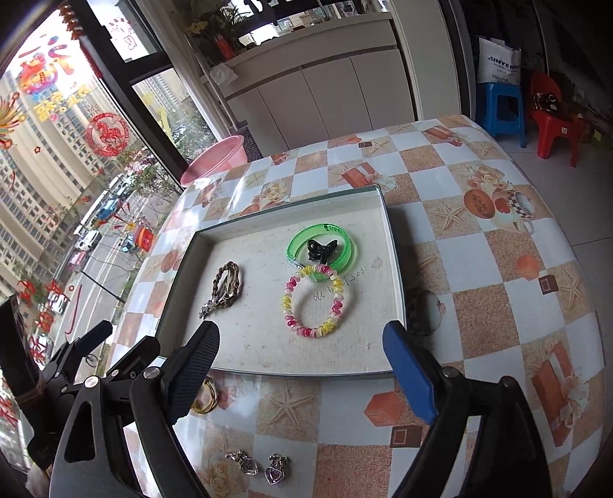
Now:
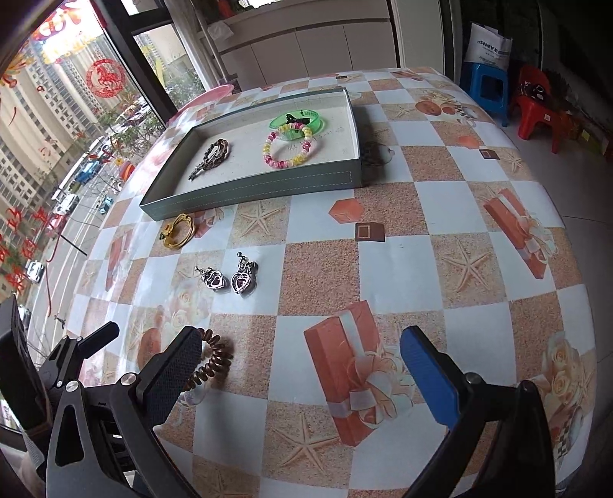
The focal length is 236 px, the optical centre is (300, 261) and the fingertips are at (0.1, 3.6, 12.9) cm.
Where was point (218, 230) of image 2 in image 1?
[243, 407]
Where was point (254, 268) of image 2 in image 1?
[287, 464]
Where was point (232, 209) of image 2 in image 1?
[255, 384]
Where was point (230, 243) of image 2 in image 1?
[258, 429]
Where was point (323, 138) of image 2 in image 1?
[357, 282]
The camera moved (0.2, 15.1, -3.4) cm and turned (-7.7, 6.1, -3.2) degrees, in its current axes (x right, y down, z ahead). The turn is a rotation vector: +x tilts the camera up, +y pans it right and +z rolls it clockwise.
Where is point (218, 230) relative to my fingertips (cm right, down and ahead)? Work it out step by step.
In image 1: (243, 407)
Lens distortion: too large to triangulate
Estimated depth ≈ 24.7 cm
Right of the camera ≈ -9.0 cm
Down from the camera ≈ -3.5 cm
From the fingertips = (right, down, depth) - fingertips = (-9.0, -3.5, 24.7) - (0.1, 3.6, 12.9) = (-9.1, -7.1, 11.8) cm
Between the fingers? no
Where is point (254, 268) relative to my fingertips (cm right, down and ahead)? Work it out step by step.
In image 1: (287, 464)
Lens distortion: too large to triangulate
Estimated depth ≈ 20.9 cm
Right of the camera = (x - centre x) × depth / focal length = (254 - 300) × 20.9 / 236 = -4.1 cm
Down from the camera = (y - centre y) × depth / focal length = (268 - 261) × 20.9 / 236 = 0.6 cm
From the fingertips = (right, down, depth) - fingertips = (-4.1, 0.6, 20.9) - (0.1, 3.6, 12.9) = (-4.2, -3.0, 8.0) cm
Between the fingers? no
